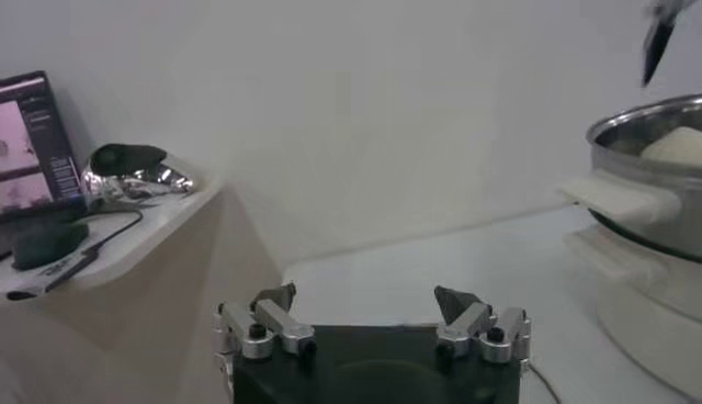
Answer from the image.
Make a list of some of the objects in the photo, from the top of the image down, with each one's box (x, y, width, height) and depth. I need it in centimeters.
- metal steamer pot: [561, 94, 141, 168], 26.4 cm
- shiny silver object: [587, 94, 115, 164], 40.1 cm
- white electric cooking pot: [562, 96, 140, 304], 29.3 cm
- dark green object: [89, 144, 78, 33], 60.8 cm
- shiny silver object: [81, 154, 118, 47], 63.4 cm
- dark green object: [12, 224, 77, 46], 44.0 cm

